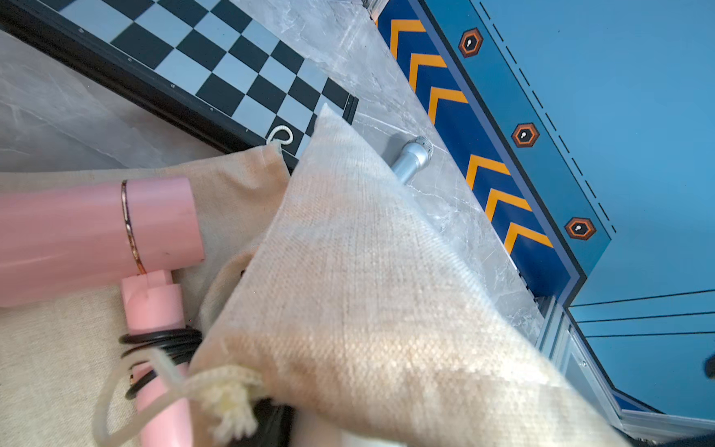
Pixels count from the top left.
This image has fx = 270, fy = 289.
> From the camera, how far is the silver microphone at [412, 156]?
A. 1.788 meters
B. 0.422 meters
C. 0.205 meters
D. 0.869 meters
B. 0.422 meters
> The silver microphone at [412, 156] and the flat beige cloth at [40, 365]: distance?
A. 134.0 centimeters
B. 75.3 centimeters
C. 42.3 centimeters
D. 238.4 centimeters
C. 42.3 centimeters
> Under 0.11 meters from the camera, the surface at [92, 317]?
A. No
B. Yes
A. No
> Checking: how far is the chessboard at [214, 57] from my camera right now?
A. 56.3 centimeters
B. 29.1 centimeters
B. 29.1 centimeters
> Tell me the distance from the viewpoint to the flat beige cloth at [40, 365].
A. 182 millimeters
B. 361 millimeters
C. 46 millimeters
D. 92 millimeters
A. 182 millimeters
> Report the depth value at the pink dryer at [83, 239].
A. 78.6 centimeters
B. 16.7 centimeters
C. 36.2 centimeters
B. 16.7 centimeters
